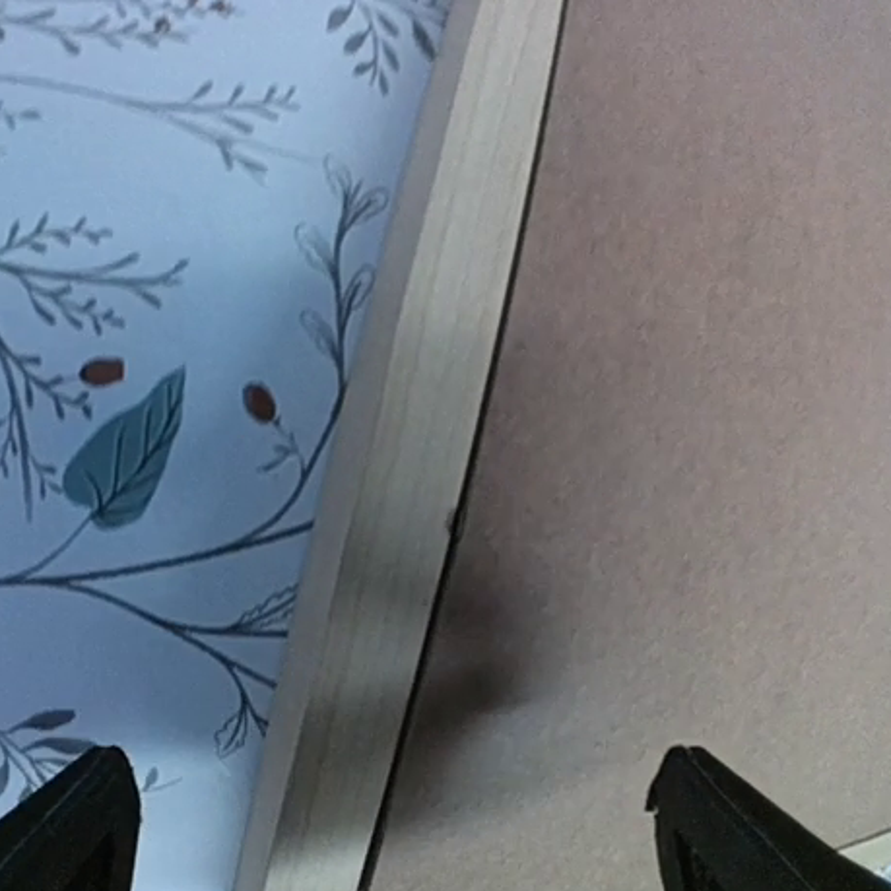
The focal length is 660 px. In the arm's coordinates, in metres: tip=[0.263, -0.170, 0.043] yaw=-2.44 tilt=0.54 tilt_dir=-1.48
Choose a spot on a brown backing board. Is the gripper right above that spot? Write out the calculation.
Brown backing board: at (742, 542)
Where the gripper would land: (367, 751)
Offset right in the image ≈ 0.095 m
Offset up in the image ≈ 0.031 m
Image right, in the arm's axes = (cos(yaw), sin(yaw)) = (cos(-2.44), sin(-2.44)) = (-0.764, -0.645)
Image up, in the arm's axes = (-sin(yaw), cos(yaw)) = (0.645, -0.764)
Move = offset right × image right + offset up × image up = 0.095 × (-0.764, -0.645) + 0.031 × (0.645, -0.764) = (-0.053, -0.085) m
Target = tip + move = (0.263, -0.170) + (-0.053, -0.085) = (0.210, -0.255) m
Distance to move = √((-0.053)² + (-0.085)²) = 0.100 m
Lined up (within 0.02 m)? 0.100 ≥ 0.02, so no
